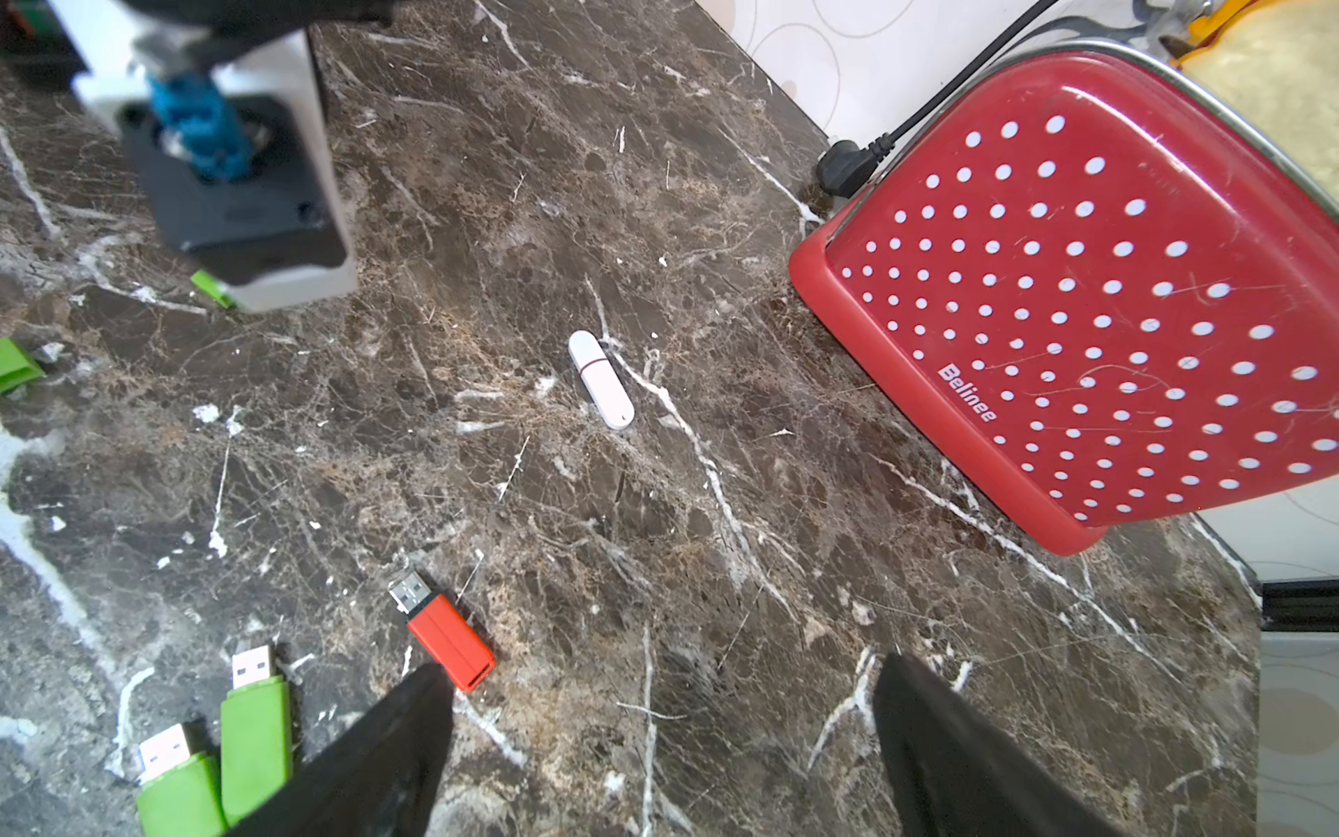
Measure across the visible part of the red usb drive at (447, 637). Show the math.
True size: about 5.4 cm
Edges: (400, 580), (482, 679)
Size in pixels = sqrt((482 - 400)^2 + (679 - 580)^2) = 129 px
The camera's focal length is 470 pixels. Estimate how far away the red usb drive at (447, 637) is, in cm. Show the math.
Distance = focal length * true size / size in pixels = 470 * 5.4 / 129 = 19.7 cm
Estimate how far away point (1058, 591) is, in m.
0.334
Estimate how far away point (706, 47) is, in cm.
43.1
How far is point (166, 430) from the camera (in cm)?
20.3
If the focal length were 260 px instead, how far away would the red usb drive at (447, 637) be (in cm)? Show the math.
Distance = focal length * true size / size in pixels = 260 * 5.4 / 129 = 10.9 cm
